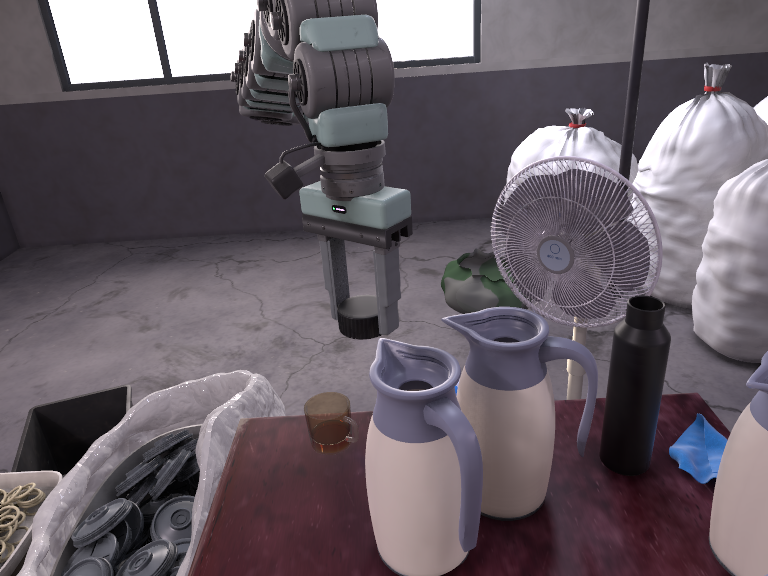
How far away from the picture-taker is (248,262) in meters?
3.62

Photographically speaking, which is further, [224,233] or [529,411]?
[224,233]

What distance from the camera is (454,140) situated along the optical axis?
12.572 ft

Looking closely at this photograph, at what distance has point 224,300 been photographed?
124.23 inches

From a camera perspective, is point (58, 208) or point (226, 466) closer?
point (226, 466)

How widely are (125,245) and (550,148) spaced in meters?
2.82

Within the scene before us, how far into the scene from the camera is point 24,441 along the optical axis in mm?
1707

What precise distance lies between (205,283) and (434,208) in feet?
5.22

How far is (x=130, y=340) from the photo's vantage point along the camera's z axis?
2.83 metres

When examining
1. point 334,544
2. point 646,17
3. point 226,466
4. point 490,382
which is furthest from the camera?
point 646,17

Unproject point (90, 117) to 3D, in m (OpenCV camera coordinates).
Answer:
(-1.857, -1.079, 3.754)

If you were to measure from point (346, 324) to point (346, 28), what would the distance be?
0.968 feet

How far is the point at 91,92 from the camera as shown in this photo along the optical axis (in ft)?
12.11

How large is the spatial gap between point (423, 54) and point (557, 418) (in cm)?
312.6

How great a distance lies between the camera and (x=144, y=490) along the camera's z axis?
1.35 metres

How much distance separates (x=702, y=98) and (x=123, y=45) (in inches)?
126.93

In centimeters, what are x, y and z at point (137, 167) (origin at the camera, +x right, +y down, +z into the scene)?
(-161.7, -79.1, 389.4)

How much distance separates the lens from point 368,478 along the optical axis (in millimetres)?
732

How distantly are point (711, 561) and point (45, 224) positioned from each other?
14.299ft

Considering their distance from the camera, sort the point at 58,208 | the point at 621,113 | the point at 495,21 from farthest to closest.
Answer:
the point at 58,208
the point at 621,113
the point at 495,21

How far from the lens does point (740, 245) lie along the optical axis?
7.104 ft

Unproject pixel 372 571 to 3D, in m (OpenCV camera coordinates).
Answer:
(-0.015, 0.369, 0.773)
